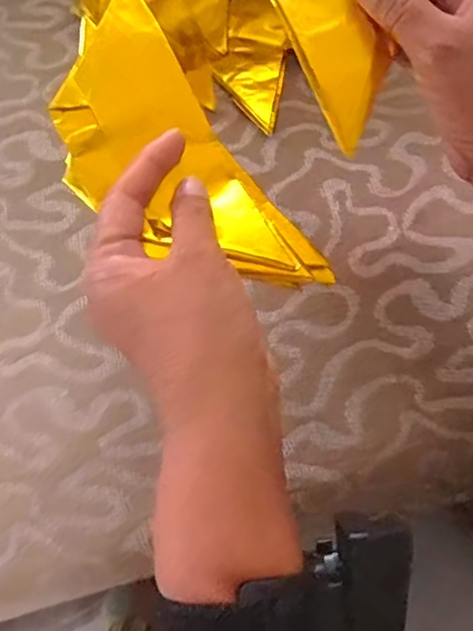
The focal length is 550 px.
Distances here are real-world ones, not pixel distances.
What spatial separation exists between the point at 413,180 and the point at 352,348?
0.432ft

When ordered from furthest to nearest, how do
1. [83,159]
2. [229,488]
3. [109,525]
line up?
1. [109,525]
2. [83,159]
3. [229,488]

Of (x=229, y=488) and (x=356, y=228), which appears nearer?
(x=229, y=488)

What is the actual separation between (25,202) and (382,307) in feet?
0.849

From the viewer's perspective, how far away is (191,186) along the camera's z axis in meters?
0.277

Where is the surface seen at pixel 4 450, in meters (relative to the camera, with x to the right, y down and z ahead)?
(-0.140, 0.081, 0.337)

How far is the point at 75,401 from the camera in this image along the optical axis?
13.58 inches

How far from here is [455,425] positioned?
345 mm

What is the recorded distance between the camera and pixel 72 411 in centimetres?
34.3

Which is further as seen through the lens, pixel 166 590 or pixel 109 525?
pixel 109 525

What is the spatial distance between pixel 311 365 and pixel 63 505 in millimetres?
171

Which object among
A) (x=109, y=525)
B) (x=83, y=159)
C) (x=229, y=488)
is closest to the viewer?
(x=229, y=488)

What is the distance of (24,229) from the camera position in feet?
1.271

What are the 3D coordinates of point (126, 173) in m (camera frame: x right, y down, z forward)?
(-0.052, -0.068, 0.264)

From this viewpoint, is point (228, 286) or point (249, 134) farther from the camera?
point (249, 134)

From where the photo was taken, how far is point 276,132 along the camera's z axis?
0.412m

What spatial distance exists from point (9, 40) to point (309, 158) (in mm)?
271

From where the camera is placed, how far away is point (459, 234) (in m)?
0.368

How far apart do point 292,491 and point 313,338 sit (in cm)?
9.4

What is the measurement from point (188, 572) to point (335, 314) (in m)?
0.195

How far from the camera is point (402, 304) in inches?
14.04

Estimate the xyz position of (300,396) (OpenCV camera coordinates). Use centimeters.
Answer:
(4.0, 5.0, 34.4)

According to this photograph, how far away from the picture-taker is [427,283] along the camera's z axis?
1.178 feet
